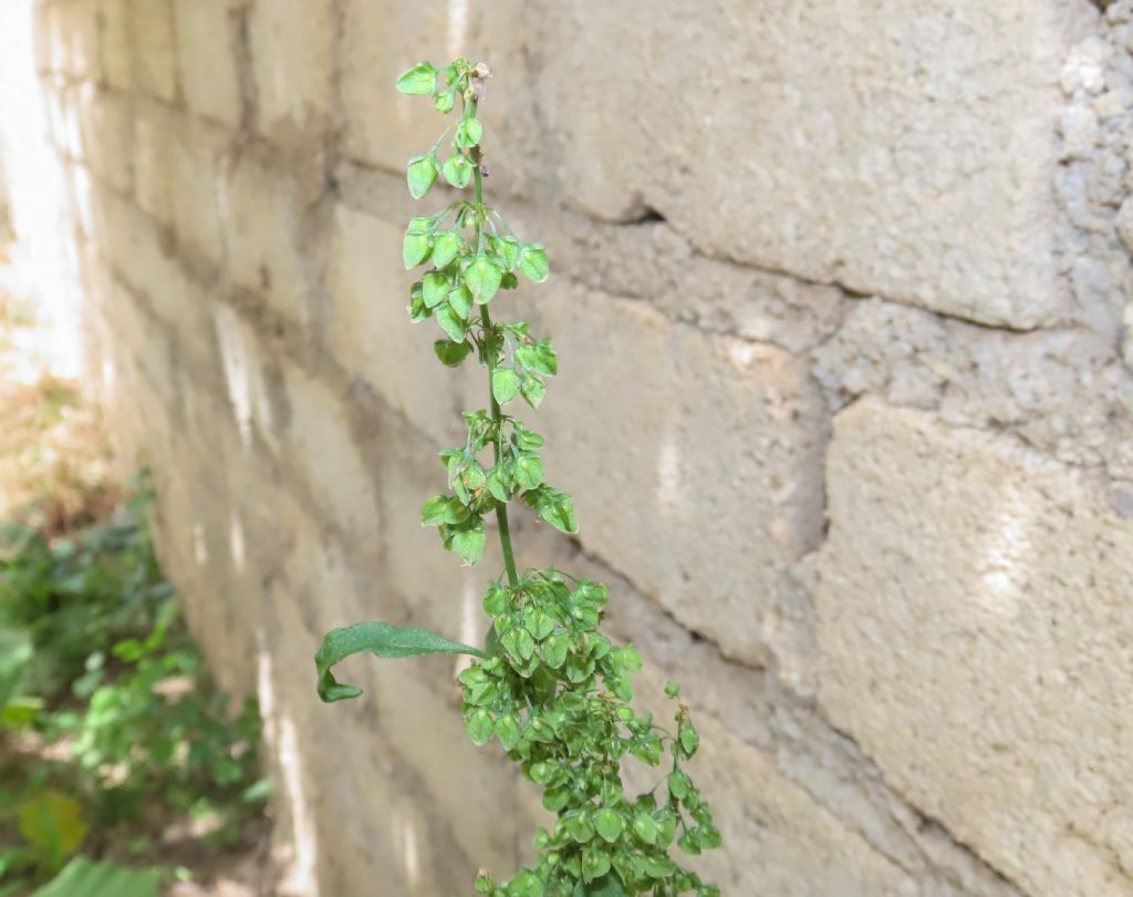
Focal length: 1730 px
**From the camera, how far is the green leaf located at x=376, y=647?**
30.4 cm

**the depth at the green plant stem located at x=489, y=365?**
28.8 cm

